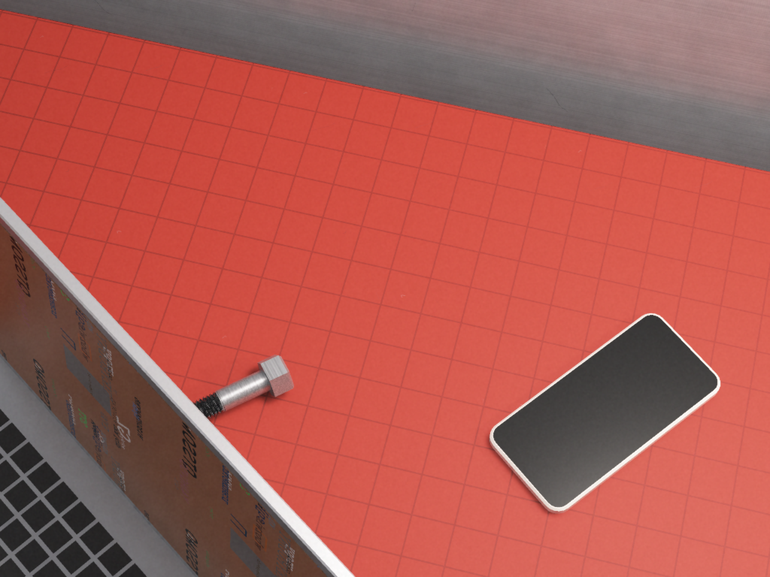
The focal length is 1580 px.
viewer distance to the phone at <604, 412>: 107 centimetres.
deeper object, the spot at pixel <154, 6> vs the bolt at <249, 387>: The spot at pixel <154, 6>.
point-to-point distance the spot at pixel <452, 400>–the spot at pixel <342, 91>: 27 centimetres.
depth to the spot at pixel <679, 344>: 110 centimetres.
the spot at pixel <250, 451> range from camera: 107 centimetres.
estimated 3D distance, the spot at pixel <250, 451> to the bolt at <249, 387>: 4 centimetres.
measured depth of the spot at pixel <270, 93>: 120 centimetres.
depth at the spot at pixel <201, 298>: 112 centimetres.
